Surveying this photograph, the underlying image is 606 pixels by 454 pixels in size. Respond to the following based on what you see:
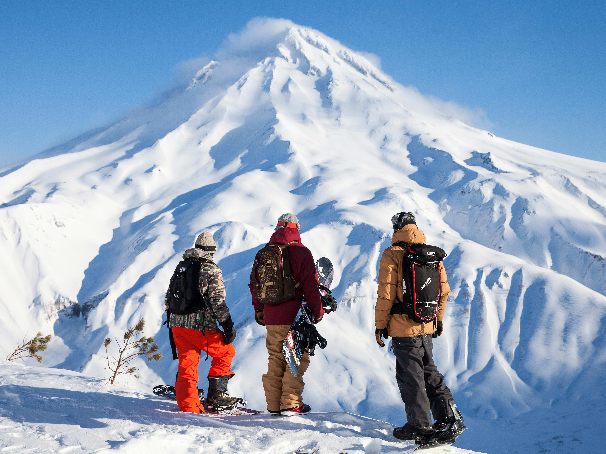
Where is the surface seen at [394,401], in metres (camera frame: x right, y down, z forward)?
(12.05, 22.92, 58.64)

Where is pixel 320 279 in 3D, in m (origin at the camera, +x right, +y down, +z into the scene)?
(0.23, 0.72, 6.08)

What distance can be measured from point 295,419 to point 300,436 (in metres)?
0.66

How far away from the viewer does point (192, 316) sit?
5750 millimetres

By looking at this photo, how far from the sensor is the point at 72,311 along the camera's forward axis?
242 ft

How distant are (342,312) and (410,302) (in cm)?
6073

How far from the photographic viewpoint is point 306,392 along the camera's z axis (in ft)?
185

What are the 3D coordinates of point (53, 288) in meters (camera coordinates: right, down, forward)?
(-42.75, 10.50, 74.86)

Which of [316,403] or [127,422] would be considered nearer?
[127,422]

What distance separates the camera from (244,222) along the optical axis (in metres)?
72.5

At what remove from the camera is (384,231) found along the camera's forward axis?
66.5 meters

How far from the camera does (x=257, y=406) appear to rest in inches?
2031

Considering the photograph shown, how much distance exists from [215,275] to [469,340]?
6622 cm

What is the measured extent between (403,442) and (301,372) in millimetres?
1438

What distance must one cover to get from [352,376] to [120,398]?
57237 millimetres

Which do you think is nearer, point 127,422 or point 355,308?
point 127,422

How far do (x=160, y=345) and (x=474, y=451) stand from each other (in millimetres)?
64854

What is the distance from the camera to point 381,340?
5303 mm

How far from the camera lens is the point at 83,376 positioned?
7498 mm

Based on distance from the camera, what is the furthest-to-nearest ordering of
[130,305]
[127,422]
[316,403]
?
[130,305] > [316,403] > [127,422]

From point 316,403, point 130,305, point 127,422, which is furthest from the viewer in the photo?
point 130,305

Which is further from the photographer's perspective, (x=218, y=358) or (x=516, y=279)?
(x=516, y=279)

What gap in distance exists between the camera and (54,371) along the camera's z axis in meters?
7.50
